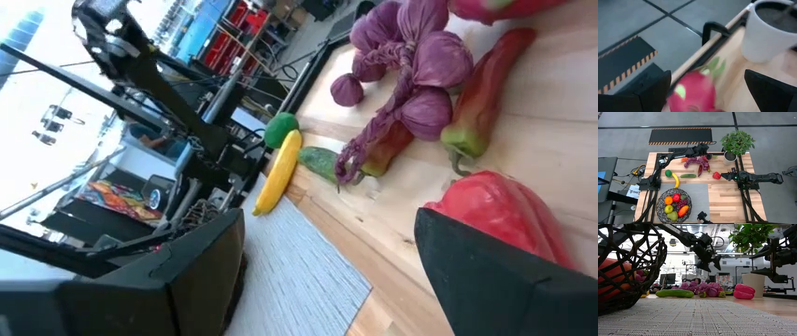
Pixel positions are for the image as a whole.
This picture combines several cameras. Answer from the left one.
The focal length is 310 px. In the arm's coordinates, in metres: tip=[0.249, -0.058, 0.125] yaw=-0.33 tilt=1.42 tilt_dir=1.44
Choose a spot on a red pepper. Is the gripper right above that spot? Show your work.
Red pepper: pixel (494, 210)
Going straight down, the gripper lands at: (526, 333)
Offset right in the image ≈ 0.034 m (as if seen from straight overhead; perspective puts the point's pixel left of the landing spot)
Offset up in the image ≈ 0.023 m
Image right, in the arm's axes = (cos(yaw), sin(yaw)) = (cos(-0.33), sin(-0.33)) = (0.946, -0.324)
Image up, in the arm's axes = (-sin(yaw), cos(yaw)) = (0.324, 0.946)
Move = offset right × image right + offset up × image up = 0.034 × (0.946, -0.324) + 0.023 × (0.324, 0.946) = (0.040, 0.011) m
Target = tip + move = (0.249, -0.058) + (0.040, 0.011) = (0.289, -0.047) m
Length of the move = √(0.040² + 0.011²) = 0.041 m
Lined up (within 0.02 m)? 0.041 ≥ 0.02, so no
